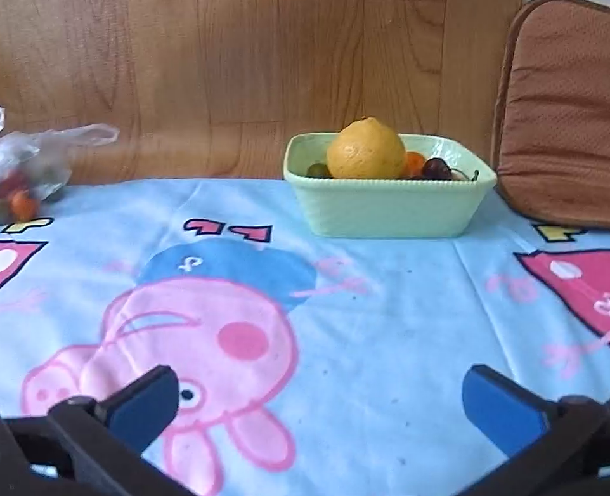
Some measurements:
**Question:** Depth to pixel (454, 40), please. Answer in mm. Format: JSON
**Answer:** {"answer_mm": 464}

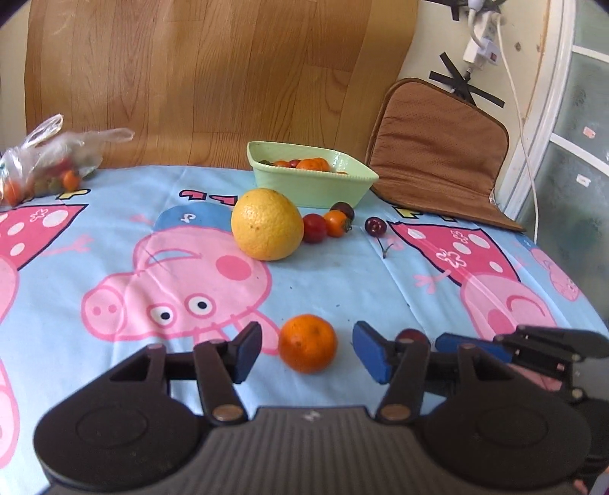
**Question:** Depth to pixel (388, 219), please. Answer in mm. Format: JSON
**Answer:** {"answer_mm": 378}

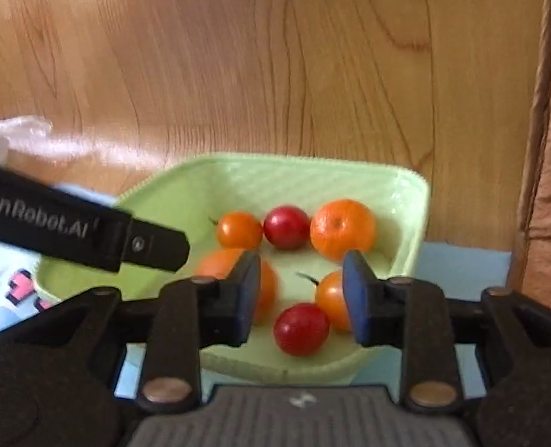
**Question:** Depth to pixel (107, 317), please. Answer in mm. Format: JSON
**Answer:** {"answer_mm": 80}

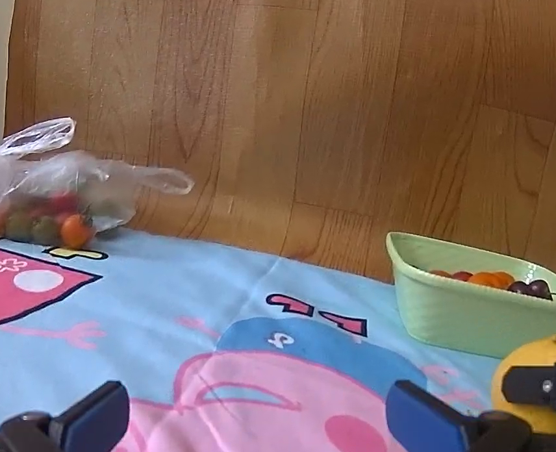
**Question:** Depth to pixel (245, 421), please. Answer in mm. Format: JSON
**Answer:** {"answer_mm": 214}

